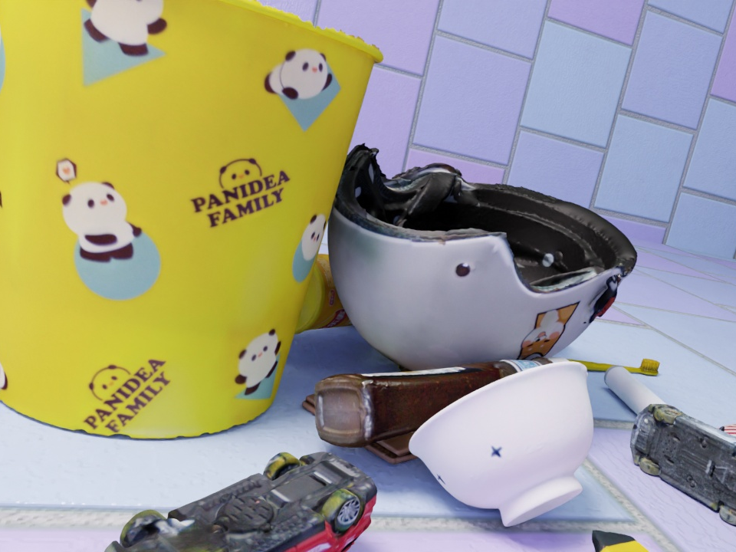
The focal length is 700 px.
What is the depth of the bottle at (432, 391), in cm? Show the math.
Edges: (316, 385), (549, 364)
Physical span ≈ 15.9 cm
Apparent span = √((549 - 316)² + (385 - 364)²) = 234 px
Depth = focal length × physical span / apparent span = 700 × 15.9 / 234 = 47.6 cm
